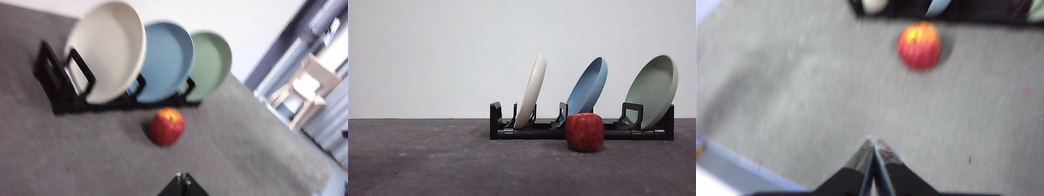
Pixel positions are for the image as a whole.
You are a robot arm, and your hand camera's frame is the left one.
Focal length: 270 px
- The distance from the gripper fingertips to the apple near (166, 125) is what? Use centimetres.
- 38.0 cm from the fingertips.
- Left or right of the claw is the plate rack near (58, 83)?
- Left, that's it.
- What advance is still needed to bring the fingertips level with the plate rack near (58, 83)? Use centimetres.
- 36.8 cm more.
